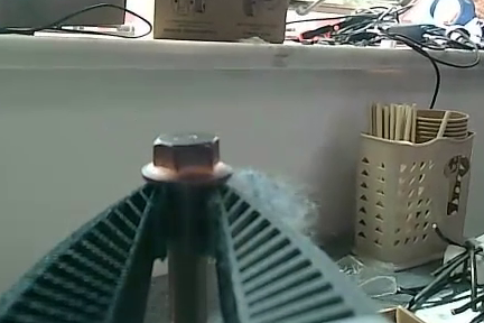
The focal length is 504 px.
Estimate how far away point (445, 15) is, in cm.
98.0
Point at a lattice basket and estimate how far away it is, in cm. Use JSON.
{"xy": [412, 190], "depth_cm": 60.8}
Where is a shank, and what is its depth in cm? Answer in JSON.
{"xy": [186, 246], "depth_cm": 11.8}
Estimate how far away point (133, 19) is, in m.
0.49
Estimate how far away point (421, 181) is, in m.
0.61
